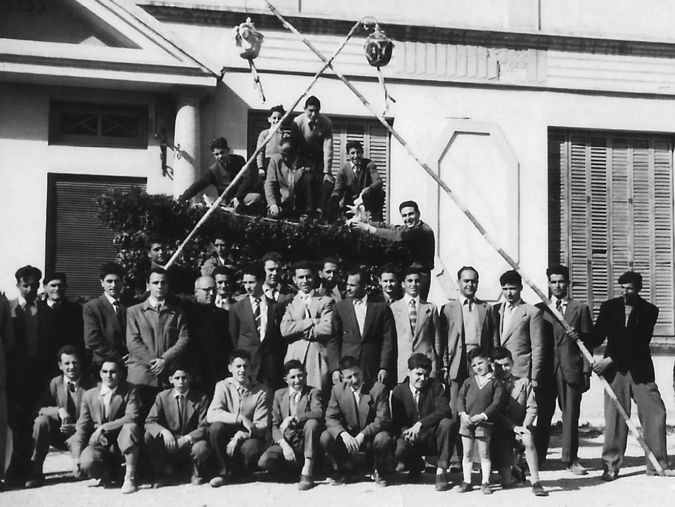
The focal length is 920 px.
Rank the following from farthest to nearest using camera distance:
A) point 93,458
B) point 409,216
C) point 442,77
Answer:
point 442,77 → point 409,216 → point 93,458

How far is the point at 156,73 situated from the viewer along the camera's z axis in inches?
319

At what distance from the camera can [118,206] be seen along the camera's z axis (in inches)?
255

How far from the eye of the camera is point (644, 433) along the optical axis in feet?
21.0

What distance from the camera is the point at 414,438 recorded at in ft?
19.2

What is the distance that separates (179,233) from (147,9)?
97.5 inches

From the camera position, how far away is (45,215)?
311 inches

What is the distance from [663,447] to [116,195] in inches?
167

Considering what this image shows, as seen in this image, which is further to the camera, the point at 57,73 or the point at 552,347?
the point at 57,73

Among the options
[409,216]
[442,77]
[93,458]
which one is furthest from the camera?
[442,77]

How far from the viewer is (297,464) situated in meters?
5.86

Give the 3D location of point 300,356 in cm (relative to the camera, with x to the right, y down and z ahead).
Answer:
(-25, 70, 625)

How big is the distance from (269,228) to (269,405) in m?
1.36

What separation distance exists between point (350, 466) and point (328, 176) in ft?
8.50

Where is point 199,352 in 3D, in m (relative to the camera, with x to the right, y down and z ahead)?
(-0.94, 0.68, 6.31)

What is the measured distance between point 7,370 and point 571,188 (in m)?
5.13

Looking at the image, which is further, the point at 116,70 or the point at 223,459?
the point at 116,70

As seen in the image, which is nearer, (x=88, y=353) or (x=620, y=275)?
(x=88, y=353)

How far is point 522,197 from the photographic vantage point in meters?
8.00

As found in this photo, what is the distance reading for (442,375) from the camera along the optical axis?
634cm

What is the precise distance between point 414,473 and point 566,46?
14.8 ft

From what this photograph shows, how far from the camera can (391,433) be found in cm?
590

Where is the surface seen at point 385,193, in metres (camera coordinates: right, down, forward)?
(0.42, -0.53, 8.01)
